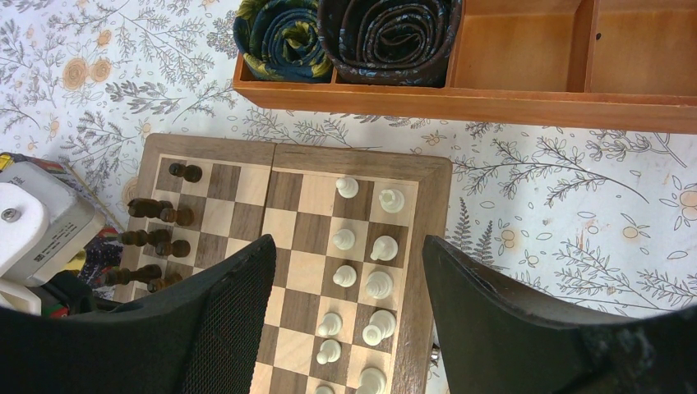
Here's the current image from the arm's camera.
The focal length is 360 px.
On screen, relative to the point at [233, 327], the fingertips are higher.
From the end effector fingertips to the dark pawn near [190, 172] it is 213 mm.
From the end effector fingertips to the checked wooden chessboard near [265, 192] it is 164 mm.
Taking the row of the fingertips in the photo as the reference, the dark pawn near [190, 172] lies above it.
